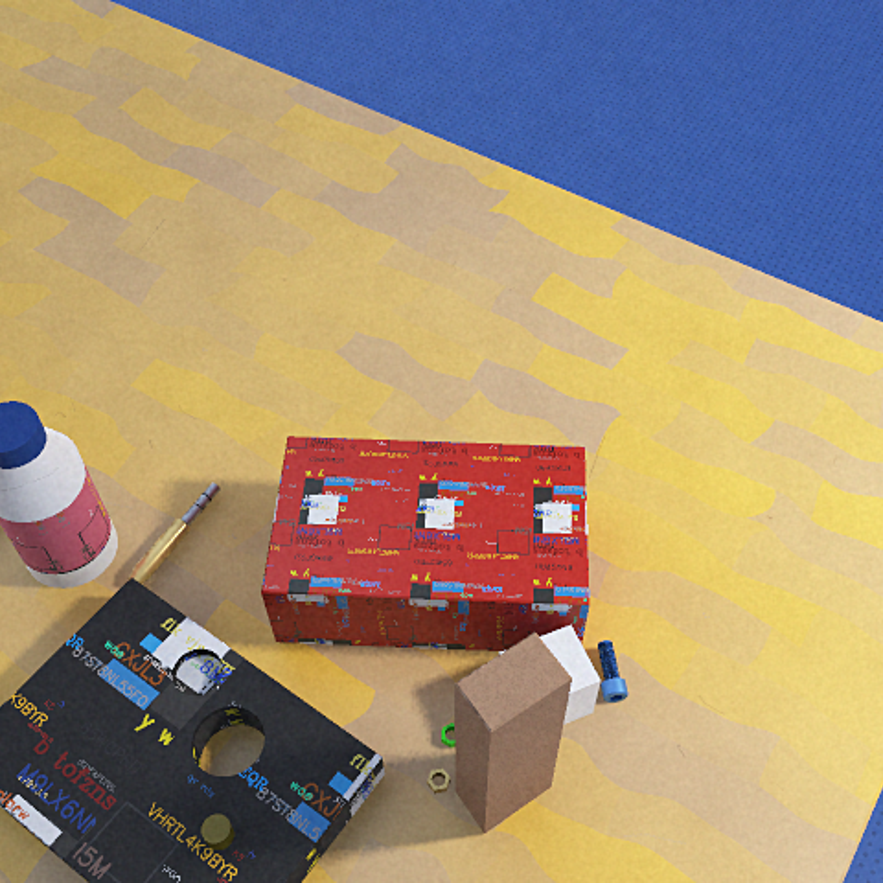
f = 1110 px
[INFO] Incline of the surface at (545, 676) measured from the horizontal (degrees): 0
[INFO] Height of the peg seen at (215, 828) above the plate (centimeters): 1.0
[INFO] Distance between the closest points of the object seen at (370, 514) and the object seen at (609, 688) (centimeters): 0.9
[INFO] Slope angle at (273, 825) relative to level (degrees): 0
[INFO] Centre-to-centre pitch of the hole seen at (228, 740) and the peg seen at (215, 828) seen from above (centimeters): 4.3
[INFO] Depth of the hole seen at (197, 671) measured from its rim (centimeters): 0.8
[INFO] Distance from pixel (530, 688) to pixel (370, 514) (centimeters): 15.9
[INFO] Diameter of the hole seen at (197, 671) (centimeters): 2.5
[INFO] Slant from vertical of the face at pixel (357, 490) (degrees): 90
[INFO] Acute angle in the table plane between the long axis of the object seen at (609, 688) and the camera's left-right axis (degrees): 84
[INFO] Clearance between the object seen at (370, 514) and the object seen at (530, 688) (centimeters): 5.0
